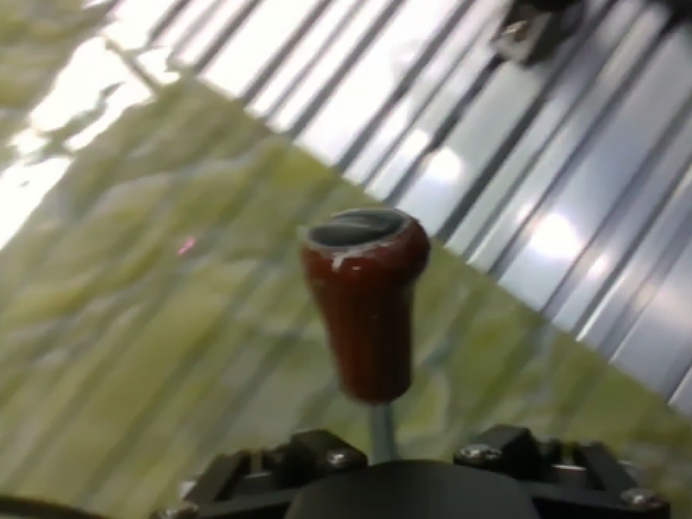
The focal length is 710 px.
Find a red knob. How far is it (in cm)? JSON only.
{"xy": [364, 253], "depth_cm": 22.6}
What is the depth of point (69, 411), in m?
0.426
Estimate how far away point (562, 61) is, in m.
0.472
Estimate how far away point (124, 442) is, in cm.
42.1
